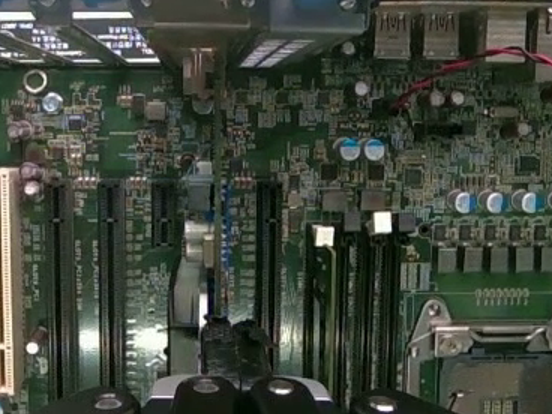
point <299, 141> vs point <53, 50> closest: point <53, 50>
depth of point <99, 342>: 0.234 meters
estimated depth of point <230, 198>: 0.233 meters
